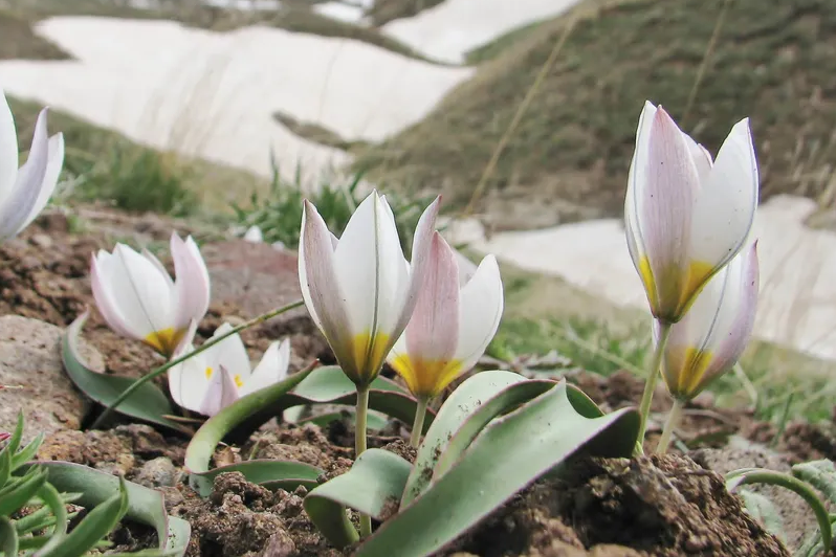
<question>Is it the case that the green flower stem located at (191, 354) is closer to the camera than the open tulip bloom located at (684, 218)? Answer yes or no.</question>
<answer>No</answer>
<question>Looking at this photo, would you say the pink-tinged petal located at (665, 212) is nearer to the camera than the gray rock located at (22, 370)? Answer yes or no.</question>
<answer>Yes</answer>
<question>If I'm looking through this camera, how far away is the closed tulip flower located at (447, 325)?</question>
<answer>307 mm</answer>
